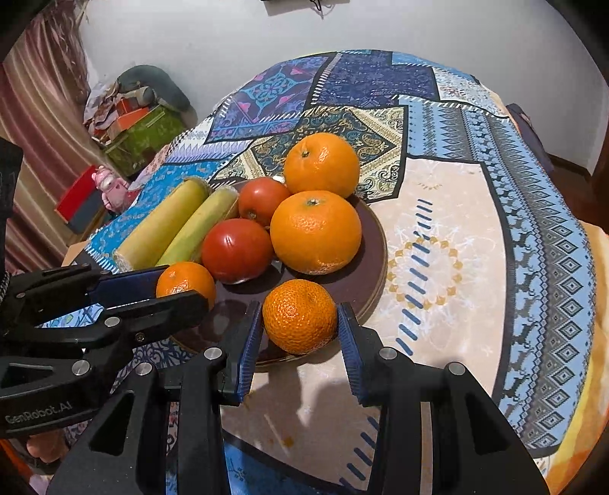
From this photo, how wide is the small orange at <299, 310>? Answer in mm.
35 millimetres
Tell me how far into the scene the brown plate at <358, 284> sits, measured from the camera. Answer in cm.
15.2 centimetres
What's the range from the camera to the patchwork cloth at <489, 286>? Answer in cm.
10.8 centimetres
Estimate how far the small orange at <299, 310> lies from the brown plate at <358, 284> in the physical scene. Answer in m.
0.063 metres
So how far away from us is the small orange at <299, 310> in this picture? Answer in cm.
10.2 centimetres
